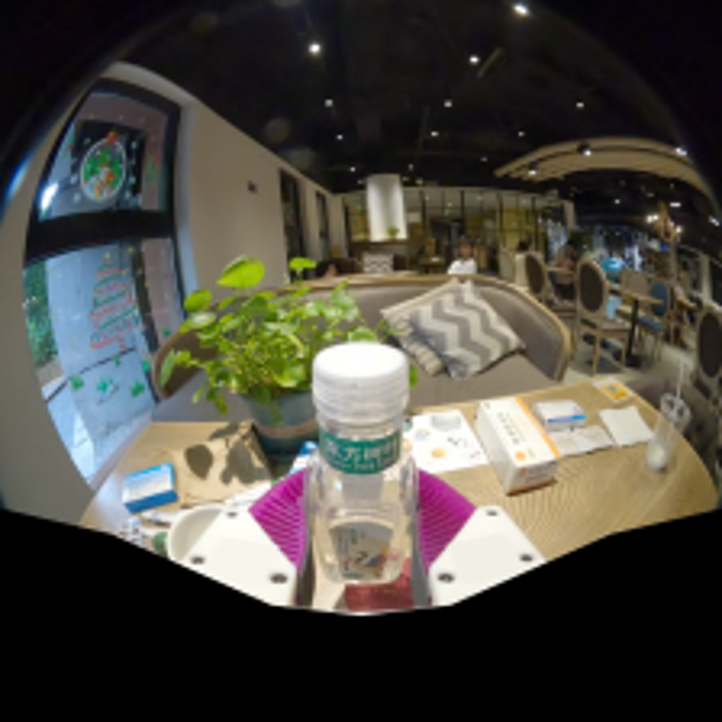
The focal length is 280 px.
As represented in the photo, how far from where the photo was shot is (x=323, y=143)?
11.192 feet

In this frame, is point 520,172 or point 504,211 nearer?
point 520,172

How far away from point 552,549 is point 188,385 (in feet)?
4.372

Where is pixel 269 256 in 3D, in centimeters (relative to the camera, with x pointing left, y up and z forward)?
(96.9, 109.0, 271.2)

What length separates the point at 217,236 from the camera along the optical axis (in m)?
1.667

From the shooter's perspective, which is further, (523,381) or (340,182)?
(340,182)

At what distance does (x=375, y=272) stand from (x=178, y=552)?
146.51 inches

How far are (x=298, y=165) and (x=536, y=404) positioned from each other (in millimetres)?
4507

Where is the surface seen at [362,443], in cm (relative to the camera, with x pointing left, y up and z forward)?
(0.0, -3.0, 9.9)

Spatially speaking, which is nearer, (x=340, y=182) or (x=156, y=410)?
(x=156, y=410)

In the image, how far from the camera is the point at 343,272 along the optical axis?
12.237 feet

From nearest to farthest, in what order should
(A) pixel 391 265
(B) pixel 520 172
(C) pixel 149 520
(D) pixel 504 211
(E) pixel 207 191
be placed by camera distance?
(C) pixel 149 520
(E) pixel 207 191
(A) pixel 391 265
(B) pixel 520 172
(D) pixel 504 211

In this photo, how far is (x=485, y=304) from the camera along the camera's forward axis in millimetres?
1188

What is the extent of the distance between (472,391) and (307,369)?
0.737m

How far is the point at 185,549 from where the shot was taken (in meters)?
0.168

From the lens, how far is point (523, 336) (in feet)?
3.736

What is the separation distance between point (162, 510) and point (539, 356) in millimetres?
1322

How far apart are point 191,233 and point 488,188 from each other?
5931 millimetres

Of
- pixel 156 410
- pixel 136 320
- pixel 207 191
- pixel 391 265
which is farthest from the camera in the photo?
pixel 391 265

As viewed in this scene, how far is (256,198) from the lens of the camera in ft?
7.571

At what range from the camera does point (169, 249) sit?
1.312 meters

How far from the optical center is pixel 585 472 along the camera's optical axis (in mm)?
284

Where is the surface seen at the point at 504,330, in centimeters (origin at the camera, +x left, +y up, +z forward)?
(-63.3, 13.2, 113.4)
